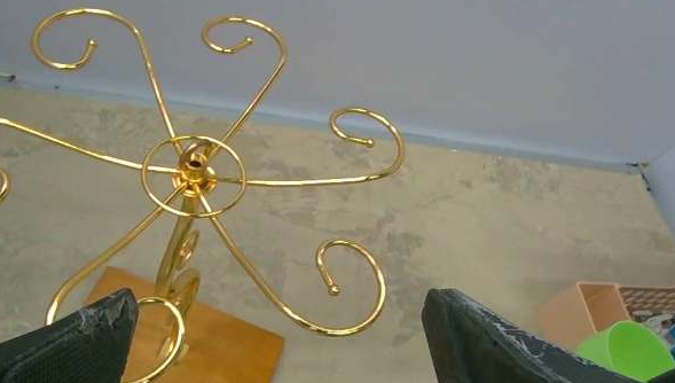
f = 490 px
the surface at column 122, row 217 range from camera ... 587 mm
the surface at column 547, row 107 range from camera ... 838 mm
the surface at column 264, row 380 range from camera ... 509 mm
the surface at column 423, row 170 range from camera ... 793 mm
the surface at column 285, row 125 range from camera ... 757 mm
the surface at column 128, row 7 range from camera ... 603 mm
camera depth of the surface at column 468, row 220 ... 762 mm
real distance the surface at column 468, row 220 to the surface at column 547, row 107 ... 249 mm
